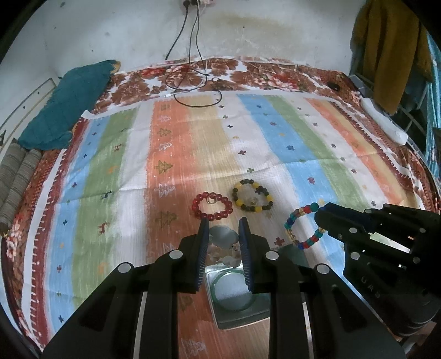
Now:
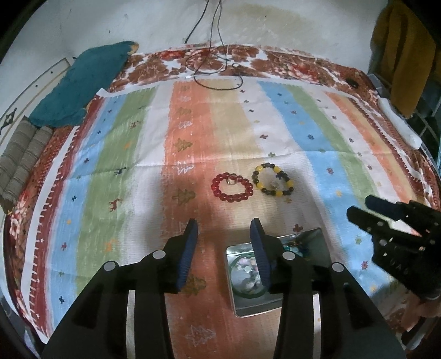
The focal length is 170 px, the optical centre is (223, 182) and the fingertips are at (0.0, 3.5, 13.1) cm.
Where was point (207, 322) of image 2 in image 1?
[196, 336]
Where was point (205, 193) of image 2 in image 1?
[186, 214]
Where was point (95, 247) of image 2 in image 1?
[88, 269]
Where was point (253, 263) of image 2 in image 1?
[234, 278]
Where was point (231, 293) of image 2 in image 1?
[213, 310]
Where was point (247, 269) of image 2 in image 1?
[229, 284]
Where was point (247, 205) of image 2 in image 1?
[227, 223]
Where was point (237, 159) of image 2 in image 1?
[216, 177]
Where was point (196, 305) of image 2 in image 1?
[184, 320]
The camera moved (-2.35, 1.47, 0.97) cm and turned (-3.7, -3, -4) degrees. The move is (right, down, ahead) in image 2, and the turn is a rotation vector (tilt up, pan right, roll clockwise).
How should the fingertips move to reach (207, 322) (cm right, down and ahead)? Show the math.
Same point in image 1: (196, 336)
Lens distortion: too large to triangulate
Depth ≈ 17.8 cm
Right of the camera ≈ -2.3 cm
Down from the camera ≈ 19.8 cm
Offset = (right, down, depth) − fingertips = (-2.3, 19.8, 17.8) − (0.0, 3.5, 13.1) = (-2.3, 16.3, 4.7) cm
If I closed now, would that point be between the fingertips? no
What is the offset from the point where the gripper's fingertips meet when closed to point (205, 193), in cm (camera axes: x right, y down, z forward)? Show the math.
Same point in image 1: (186, 214)
Lens distortion: too large to triangulate
Depth ≈ 30.0 cm
Right of the camera = (x − centre x) × depth ÷ focal length = (205 − 223) × 30.0 ÷ 170 = -3.2 cm
Down from the camera = (y − centre y) × depth ÷ focal length = (193 − 182) × 30.0 ÷ 170 = 1.9 cm
Offset = (right, down, depth) − fingertips = (-3.2, 1.9, 30.0) − (0.0, 3.5, 13.1) = (-3.2, -1.6, 16.9) cm
If I closed now, would that point be between the fingertips? no
